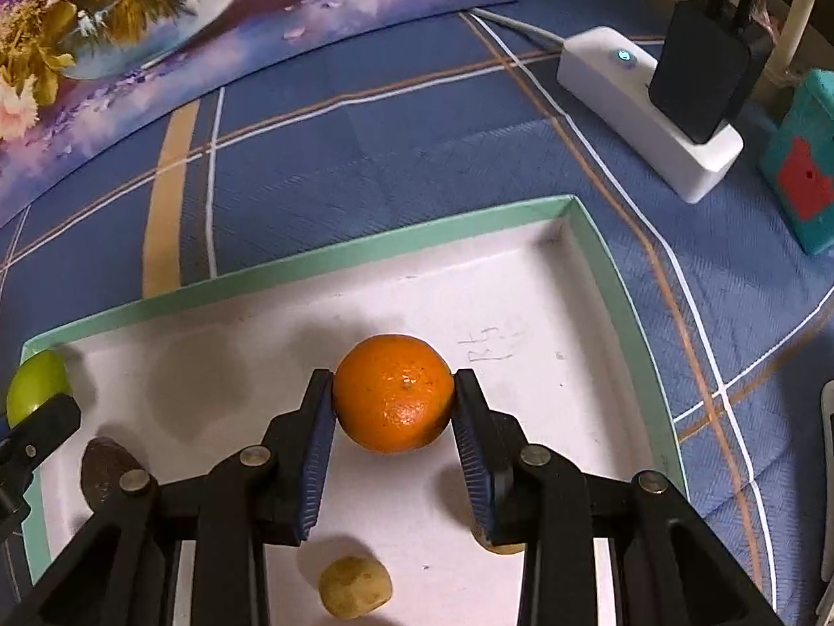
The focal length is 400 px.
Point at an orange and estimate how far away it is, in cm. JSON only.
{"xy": [393, 392], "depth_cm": 10.0}
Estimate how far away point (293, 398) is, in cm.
15.3
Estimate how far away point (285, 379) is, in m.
0.157
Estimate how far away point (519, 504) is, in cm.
6.6
